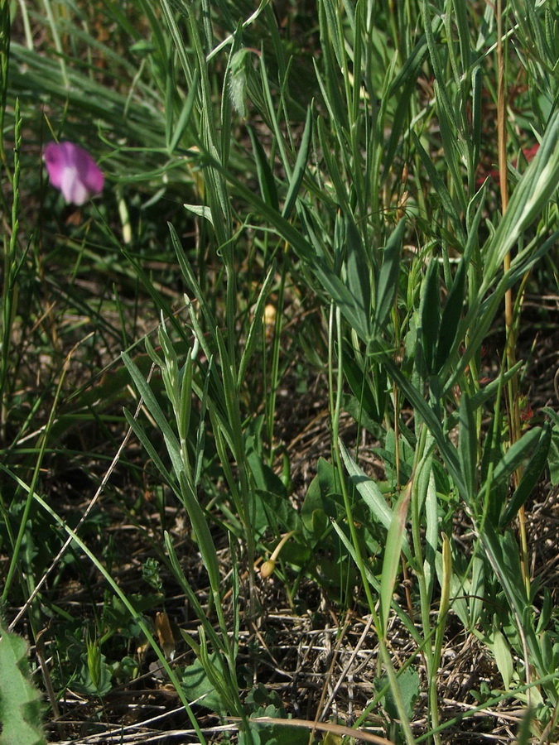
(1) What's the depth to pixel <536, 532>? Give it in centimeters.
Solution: 39
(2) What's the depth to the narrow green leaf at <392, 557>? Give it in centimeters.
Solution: 29
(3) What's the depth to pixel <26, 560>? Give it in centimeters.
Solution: 39
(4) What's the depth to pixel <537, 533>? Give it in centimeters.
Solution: 39
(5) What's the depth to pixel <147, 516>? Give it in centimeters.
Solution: 43
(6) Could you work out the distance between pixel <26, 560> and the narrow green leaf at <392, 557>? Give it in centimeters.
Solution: 14
